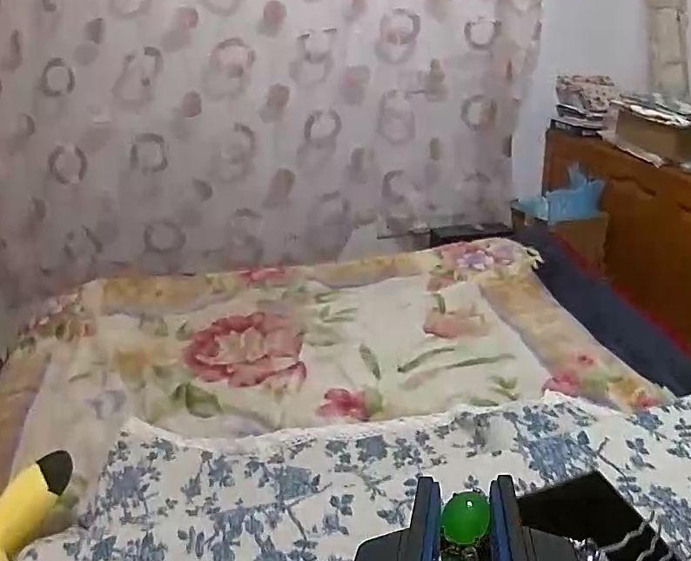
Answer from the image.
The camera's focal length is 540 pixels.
What's the distance from my viewpoint to the surface at <255, 139>?
1.95 m
Which of the surface at <62, 228> and the surface at <37, 528> is at the greater distance from the camera?
The surface at <62, 228>
Not the pixel distance, the real one: how far is the surface at <182, 446> from the surface at <62, 228>?
1.47 m
Going by depth from the camera, is the surface at <182, 446> the nearer one relative to the surface at <451, 276>? True or false?
True
